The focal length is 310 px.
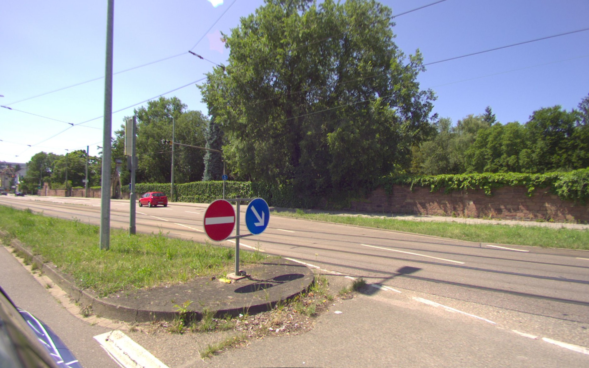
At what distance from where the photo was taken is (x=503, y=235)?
10.1m

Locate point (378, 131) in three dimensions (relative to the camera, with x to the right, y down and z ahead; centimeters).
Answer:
(591, -335, 2057)

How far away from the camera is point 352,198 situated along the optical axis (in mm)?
22325

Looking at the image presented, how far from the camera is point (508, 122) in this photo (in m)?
55.0

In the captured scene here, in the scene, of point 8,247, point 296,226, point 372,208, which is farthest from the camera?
point 372,208

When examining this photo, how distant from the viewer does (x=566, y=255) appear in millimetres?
7843

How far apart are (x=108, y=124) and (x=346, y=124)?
15632mm

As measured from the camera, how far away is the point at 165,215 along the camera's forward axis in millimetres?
21267

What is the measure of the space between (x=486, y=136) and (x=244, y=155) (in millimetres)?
49257

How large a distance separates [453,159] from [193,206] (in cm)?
5231

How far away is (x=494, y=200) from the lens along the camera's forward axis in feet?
54.9

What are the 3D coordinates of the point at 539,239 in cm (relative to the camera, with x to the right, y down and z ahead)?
(757, 168, 929)

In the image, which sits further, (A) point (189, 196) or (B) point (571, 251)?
(A) point (189, 196)

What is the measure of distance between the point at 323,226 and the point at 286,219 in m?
4.31

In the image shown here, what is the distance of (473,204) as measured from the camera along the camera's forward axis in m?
17.3

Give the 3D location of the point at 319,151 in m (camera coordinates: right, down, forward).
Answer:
(2.19, -2.27, 22.49)

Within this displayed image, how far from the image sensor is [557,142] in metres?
50.3

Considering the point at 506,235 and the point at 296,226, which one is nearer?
the point at 506,235

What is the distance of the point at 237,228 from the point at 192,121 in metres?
43.9

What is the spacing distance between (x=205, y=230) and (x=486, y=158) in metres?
57.6

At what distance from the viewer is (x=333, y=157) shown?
21202 mm

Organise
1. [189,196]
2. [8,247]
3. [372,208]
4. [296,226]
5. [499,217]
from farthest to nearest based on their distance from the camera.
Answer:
[189,196] > [372,208] > [499,217] > [296,226] > [8,247]

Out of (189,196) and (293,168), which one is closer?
(293,168)
